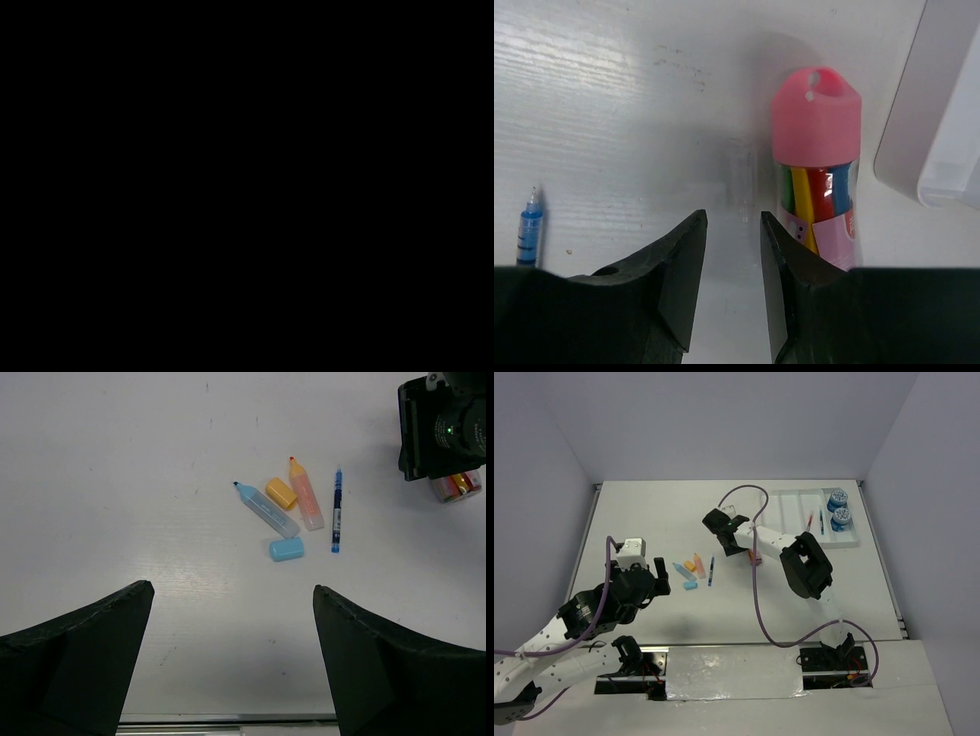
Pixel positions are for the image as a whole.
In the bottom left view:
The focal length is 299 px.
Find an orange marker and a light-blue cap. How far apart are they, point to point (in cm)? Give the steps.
Orange marker: pixel (305, 503), depth ~ 38.3 cm
Light-blue cap: pixel (288, 549), depth ~ 36.5 cm
Gap in the image plane ~ 6.4 cm
Depth gap = 38.3 - 36.5 = 1.8 cm
Distance = sqrt(gap in the image plane**2 + depth gap**2) = sqrt(6.4**2 + 1.8**2) = 6.6 cm
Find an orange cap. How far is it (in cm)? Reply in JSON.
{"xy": [281, 494], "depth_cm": 37.8}
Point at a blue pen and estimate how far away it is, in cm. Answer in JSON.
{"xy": [335, 509], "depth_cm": 39.0}
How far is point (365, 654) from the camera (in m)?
0.086
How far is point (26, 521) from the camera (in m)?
0.368
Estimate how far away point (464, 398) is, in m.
0.242
